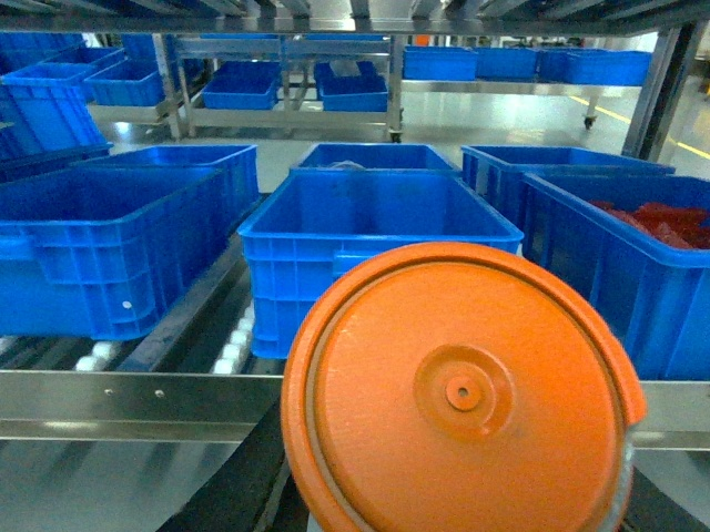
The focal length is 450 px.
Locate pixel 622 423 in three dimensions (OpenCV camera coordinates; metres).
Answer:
(0.038, 0.022, 0.065)

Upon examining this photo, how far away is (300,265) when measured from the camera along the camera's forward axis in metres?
0.486

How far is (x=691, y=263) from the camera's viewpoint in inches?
17.62

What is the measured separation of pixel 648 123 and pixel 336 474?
1310 mm

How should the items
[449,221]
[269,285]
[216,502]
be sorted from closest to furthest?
[216,502] → [269,285] → [449,221]

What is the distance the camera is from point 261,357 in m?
0.533

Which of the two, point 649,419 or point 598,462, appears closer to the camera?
point 598,462

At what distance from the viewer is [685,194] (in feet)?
2.851

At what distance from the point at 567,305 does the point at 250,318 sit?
62.1cm

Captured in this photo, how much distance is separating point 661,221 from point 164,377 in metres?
0.851

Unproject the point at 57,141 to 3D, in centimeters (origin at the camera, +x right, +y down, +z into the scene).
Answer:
(-75.4, -33.5, 109.0)

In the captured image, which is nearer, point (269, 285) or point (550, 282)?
point (550, 282)

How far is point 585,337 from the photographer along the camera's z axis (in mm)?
66

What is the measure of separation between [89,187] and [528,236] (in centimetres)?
88.2

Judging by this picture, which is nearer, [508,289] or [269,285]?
[508,289]

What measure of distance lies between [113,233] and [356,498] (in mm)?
541

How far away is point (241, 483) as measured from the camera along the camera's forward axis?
6.3 cm

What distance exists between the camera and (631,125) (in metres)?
1.126

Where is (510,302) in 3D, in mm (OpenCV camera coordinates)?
(22, 4, 66)

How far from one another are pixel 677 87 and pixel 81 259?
1.244 metres

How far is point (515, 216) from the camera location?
91.3 centimetres

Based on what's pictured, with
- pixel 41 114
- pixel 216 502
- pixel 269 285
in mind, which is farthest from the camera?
pixel 41 114

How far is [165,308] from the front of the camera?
0.627m
